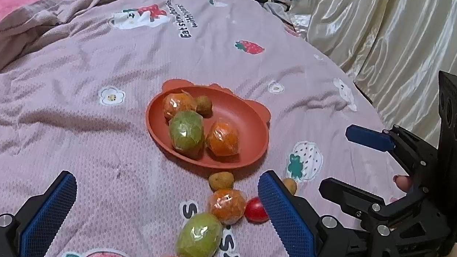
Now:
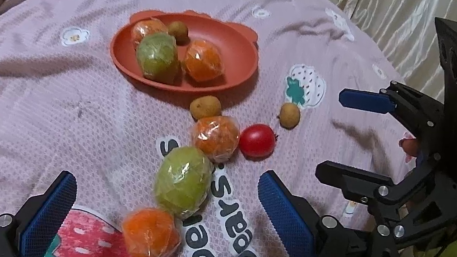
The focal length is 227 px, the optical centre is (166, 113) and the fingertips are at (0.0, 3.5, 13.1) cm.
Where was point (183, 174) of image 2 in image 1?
[202, 234]
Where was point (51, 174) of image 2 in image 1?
[94, 224]
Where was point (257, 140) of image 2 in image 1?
[259, 208]
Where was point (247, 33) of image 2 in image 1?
[262, 113]
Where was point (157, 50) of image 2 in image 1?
[189, 129]
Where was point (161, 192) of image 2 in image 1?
[184, 246]
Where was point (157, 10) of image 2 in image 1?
[186, 80]
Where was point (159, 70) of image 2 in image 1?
[188, 146]
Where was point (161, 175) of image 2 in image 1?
[185, 233]
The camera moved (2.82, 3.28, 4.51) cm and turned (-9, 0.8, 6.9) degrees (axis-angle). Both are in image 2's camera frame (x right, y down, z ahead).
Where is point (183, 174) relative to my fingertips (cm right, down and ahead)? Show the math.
Same point in image 1: (202, 234)
Lens distortion: too large to triangulate
Depth ~ 14.3 cm
Right of the camera ~ 1.1 cm
Down from the camera ~ 4.0 cm
Offset = (right, down, depth) - fingertips = (1.1, 4.0, 14.3) - (0.0, 3.5, 13.1) = (1.1, 0.5, 1.2) cm
If I closed now, would that point be between the fingertips? maybe
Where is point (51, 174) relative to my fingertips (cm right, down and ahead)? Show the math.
Same point in image 1: (94, 224)
Lens distortion: too large to triangulate
Depth ~ 15.2 cm
Right of the camera ~ -8.7 cm
Down from the camera ~ 4.7 cm
Offset = (right, down, depth) - fingertips = (-8.7, 4.7, 15.2) - (0.0, 3.5, 13.1) = (-8.7, 1.2, 2.1) cm
If I closed now, would that point be between the fingertips? no
